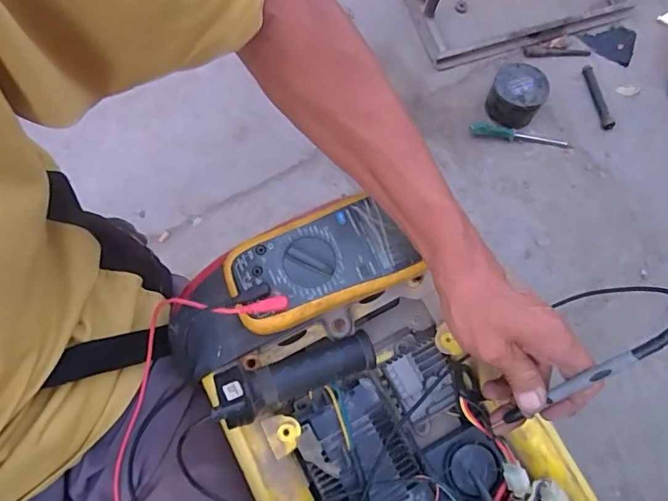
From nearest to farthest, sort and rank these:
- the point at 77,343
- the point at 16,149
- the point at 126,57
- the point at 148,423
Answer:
the point at 16,149 → the point at 126,57 → the point at 77,343 → the point at 148,423

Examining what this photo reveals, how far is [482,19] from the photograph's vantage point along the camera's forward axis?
1294 millimetres

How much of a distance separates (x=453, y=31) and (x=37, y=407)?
1.247 metres

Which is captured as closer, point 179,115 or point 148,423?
point 148,423

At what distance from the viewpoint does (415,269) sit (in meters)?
0.425

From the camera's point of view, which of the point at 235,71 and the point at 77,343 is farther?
the point at 235,71

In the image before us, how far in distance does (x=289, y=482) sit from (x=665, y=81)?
4.195ft

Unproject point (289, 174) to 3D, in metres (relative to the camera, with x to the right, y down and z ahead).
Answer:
(-0.102, -0.176, 1.139)

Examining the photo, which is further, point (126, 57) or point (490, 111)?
point (490, 111)

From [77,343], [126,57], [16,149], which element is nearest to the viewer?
[16,149]

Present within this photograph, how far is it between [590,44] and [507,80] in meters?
0.302

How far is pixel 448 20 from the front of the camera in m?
1.262

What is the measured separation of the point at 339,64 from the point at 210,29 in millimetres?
87

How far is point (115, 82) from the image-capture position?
1.124 ft

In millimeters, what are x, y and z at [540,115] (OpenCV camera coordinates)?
(498, -324, 1189)

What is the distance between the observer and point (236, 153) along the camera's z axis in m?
1.144

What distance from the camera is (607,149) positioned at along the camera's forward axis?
3.792 feet

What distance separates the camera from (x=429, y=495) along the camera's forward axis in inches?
16.79

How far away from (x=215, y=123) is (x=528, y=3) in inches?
34.63

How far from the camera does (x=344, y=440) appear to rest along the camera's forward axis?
43.4cm

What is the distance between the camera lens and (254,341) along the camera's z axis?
439 millimetres

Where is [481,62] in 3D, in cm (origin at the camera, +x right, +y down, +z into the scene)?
(36.3, -46.1, 121.2)

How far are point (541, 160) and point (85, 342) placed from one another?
3.387 ft
